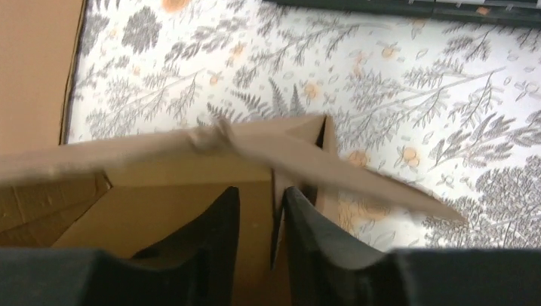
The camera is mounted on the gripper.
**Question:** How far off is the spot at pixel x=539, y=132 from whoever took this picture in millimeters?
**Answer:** 256 millimetres

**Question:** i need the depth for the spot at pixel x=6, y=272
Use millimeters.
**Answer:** 32 millimetres

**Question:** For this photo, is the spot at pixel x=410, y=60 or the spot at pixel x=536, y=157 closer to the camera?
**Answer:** The spot at pixel x=536, y=157

